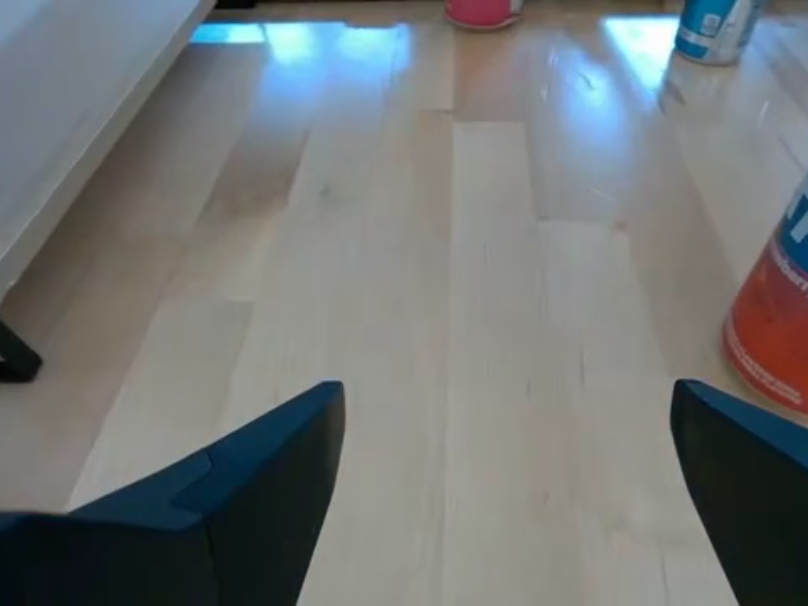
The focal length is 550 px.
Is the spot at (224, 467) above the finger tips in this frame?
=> no
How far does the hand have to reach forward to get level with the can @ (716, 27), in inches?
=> 13.5in
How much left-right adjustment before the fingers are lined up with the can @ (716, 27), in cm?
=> right by 18.2cm
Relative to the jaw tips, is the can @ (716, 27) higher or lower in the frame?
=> higher
